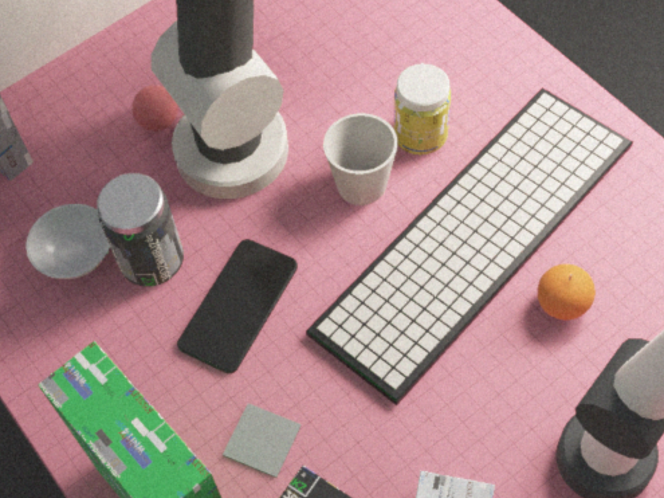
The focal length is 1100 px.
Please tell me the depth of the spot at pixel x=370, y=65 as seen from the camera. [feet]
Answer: 4.6
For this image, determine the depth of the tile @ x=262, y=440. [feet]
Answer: 3.8
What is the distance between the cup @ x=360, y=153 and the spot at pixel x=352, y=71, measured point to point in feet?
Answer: 0.5
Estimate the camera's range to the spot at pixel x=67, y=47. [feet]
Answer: 4.7
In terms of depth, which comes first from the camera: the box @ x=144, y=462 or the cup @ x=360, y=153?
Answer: box
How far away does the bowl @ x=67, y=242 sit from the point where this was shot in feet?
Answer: 4.2
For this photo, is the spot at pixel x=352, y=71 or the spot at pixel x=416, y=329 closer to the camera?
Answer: spot at pixel x=416, y=329
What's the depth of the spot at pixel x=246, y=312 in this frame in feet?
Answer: 4.0
